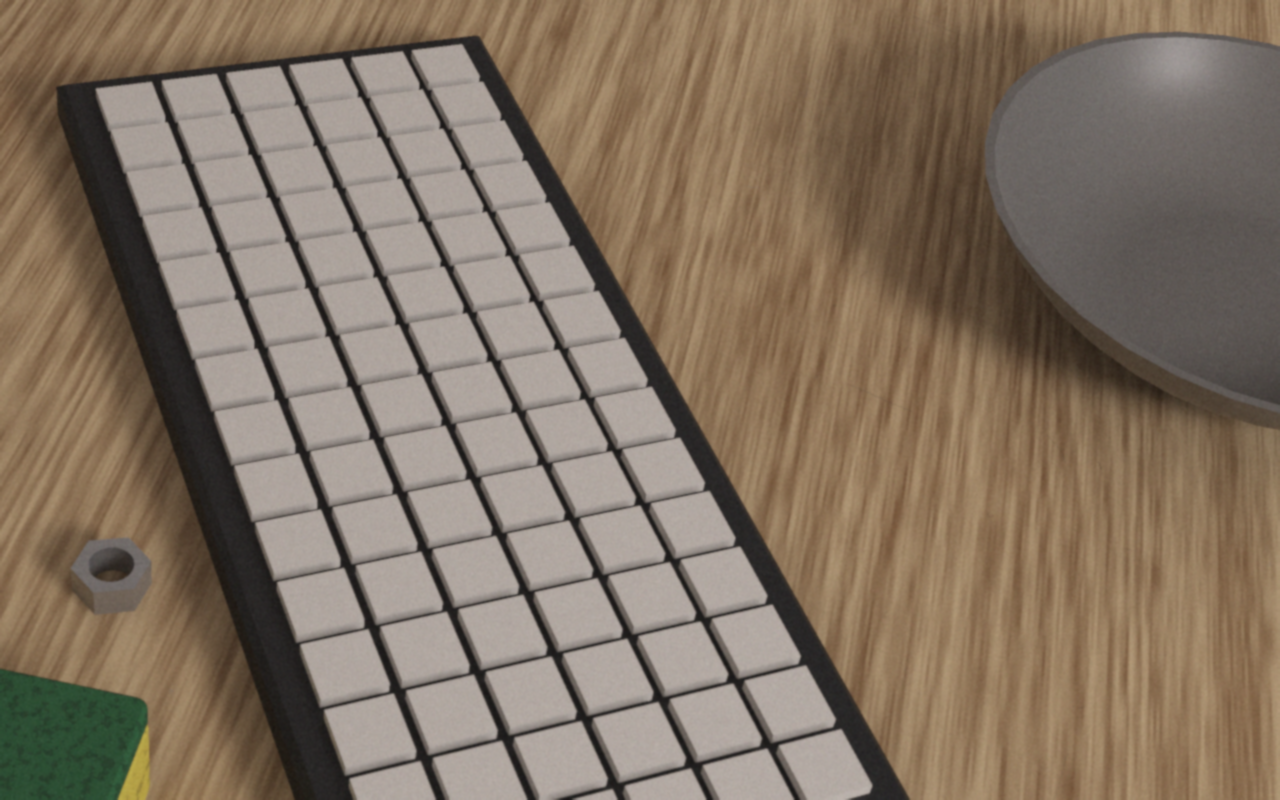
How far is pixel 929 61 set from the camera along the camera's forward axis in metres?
0.716

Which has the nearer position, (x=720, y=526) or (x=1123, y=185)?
(x=720, y=526)

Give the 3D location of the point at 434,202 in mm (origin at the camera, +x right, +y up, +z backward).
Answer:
(-58, 55, -602)

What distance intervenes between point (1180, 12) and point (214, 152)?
1.162ft

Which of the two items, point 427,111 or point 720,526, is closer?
point 720,526

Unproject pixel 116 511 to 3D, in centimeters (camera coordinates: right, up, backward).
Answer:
(-12.9, -2.7, -52.9)

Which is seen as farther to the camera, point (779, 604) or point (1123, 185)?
point (1123, 185)

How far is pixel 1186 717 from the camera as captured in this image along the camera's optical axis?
20.95 inches

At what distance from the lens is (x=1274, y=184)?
2.235 feet

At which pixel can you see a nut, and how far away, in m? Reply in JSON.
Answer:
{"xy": [111, 560], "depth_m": 0.513}

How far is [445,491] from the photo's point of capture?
1.727 ft

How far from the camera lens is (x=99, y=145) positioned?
0.603 meters

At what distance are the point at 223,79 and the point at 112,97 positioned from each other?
0.113 ft

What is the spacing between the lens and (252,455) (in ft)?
1.728

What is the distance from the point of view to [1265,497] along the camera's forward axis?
59.2 centimetres

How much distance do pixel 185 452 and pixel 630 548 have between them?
0.112 metres

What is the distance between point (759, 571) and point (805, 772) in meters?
0.061

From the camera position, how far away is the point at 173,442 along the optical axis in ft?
1.776
